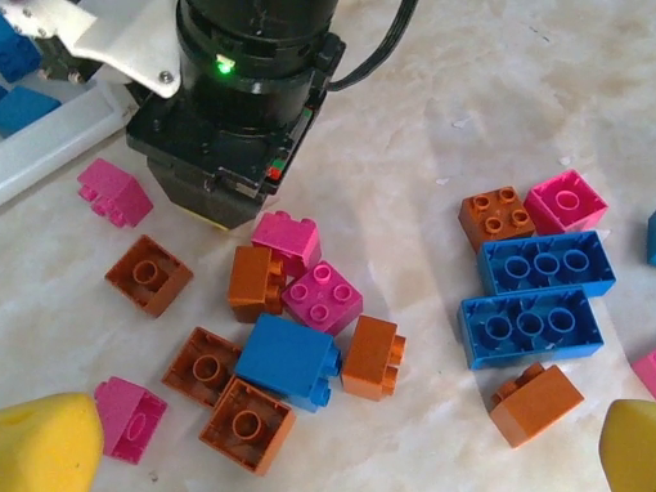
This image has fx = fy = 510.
Please report the distance between the lens and the spot at (490, 135).
A) 33.8 cm B) 17.7 cm C) 64.4 cm D) 9.3 cm
A
How far away from the viewer does the spot at (450, 349) sit?
A) 56.3 cm B) 26.7 cm C) 12.7 cm
B
Range to the spot at (488, 463)?
A) 13.7 cm B) 23.8 cm C) 41.4 cm
B
Now find how far the spot at (488, 463) is from the spot at (490, 135).
A) 20.6 cm B) 11.9 cm
A
Which would the camera see as farther away: the spot at (645, 161) or the spot at (629, 443)?
A) the spot at (629, 443) B) the spot at (645, 161)
B
